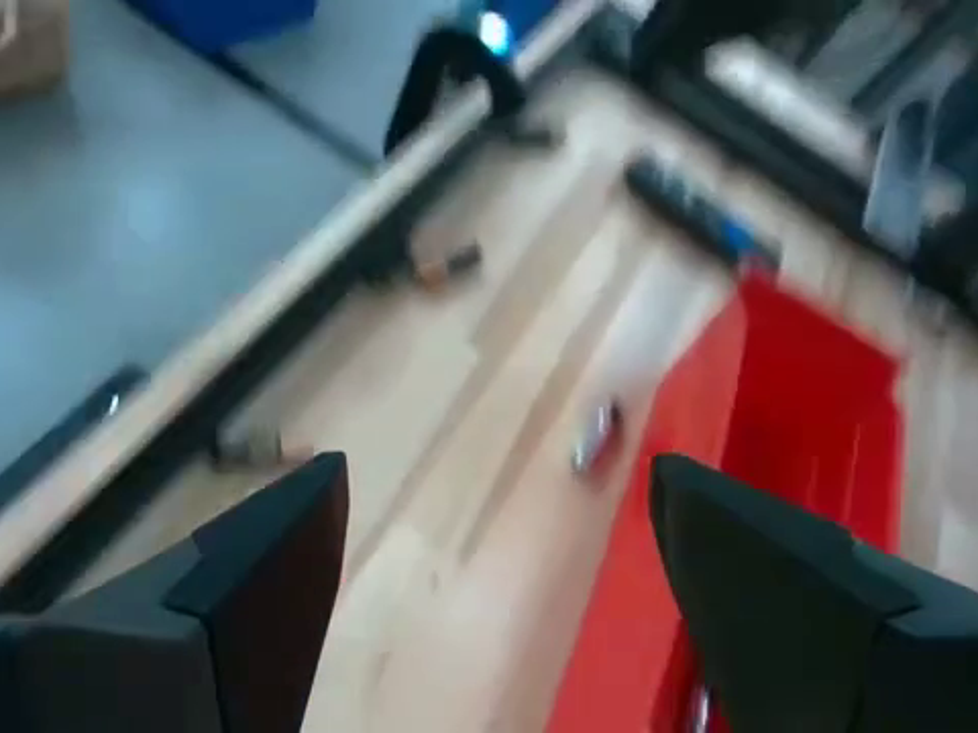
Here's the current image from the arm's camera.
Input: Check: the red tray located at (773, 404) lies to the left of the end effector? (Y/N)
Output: N
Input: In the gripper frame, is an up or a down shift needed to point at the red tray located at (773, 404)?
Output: down
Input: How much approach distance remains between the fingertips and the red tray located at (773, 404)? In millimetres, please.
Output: 277 millimetres
